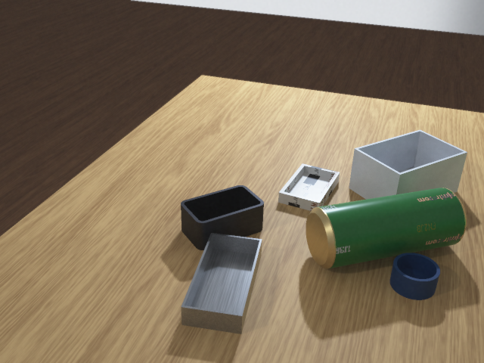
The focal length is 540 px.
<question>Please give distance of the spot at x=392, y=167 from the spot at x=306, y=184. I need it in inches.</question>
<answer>About 4 inches.</answer>
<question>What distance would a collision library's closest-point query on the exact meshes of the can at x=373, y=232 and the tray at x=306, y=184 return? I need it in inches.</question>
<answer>About 2 inches.</answer>
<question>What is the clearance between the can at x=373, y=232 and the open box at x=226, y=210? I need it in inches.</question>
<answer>About 2 inches.</answer>
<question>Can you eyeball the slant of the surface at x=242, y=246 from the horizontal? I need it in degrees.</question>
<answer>About 90 degrees.</answer>
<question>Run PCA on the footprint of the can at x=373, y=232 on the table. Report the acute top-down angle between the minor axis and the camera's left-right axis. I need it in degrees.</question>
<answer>About 71 degrees.</answer>
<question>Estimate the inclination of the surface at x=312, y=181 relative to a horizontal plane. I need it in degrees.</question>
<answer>About 0 degrees.</answer>
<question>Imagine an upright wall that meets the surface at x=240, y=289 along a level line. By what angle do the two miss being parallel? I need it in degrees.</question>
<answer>About 90 degrees.</answer>
